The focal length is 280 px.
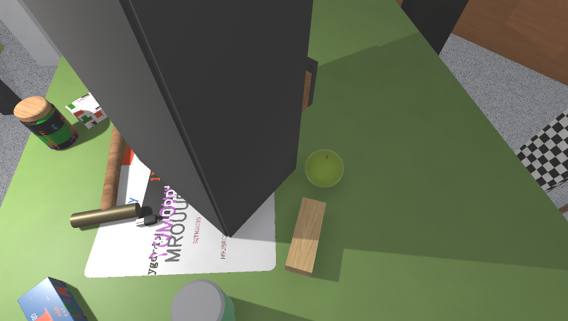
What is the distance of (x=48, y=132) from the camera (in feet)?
1.844

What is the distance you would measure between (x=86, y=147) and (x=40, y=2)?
409 millimetres

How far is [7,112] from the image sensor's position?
166.6 centimetres

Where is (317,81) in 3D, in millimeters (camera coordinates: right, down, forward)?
(89, -210, 751)

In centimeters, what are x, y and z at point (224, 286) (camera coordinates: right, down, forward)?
(-9.9, 20.9, 46.6)

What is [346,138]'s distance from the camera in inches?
25.39

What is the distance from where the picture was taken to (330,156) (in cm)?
53.3

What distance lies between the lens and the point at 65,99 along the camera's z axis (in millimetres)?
697

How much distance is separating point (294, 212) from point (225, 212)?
0.515 ft

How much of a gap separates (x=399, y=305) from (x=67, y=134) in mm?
722

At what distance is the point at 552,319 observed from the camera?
1.471 ft

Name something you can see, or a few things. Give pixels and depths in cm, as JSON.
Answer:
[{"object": "jar", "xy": [46, 122], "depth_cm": 54.8}, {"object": "hammer", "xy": [109, 192], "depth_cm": 53.0}, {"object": "block", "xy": [305, 237], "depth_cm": 48.2}, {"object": "plug", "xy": [147, 221], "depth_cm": 51.3}]

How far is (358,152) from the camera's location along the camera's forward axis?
0.623m

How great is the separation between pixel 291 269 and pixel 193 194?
0.658ft

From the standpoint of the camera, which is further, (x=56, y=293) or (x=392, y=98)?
(x=392, y=98)

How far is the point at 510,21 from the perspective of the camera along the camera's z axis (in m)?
1.951

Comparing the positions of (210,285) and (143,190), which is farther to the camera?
(143,190)
